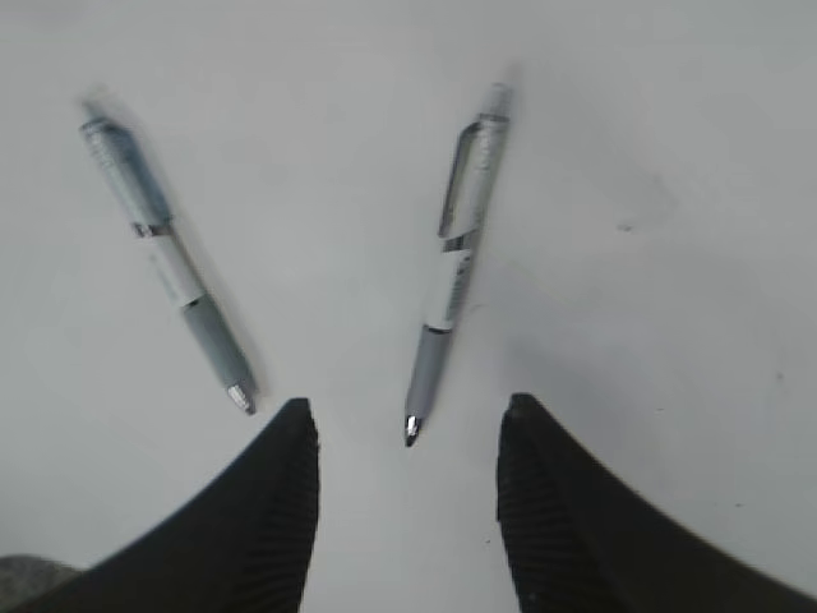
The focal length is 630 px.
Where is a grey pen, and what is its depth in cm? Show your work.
Position in the image: (111, 143)
Opposite edges: (91, 102), (247, 413)
Size in the image = sqrt((247 - 91)^2 + (413 - 102)^2) = 348 px
Physical size ≈ 14.7 cm
Distance = focal length * physical size / size in the image = 630 * 14.7 / 348 = 26.6 cm
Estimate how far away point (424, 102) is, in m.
0.239
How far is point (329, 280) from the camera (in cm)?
26.3
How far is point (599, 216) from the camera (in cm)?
23.6
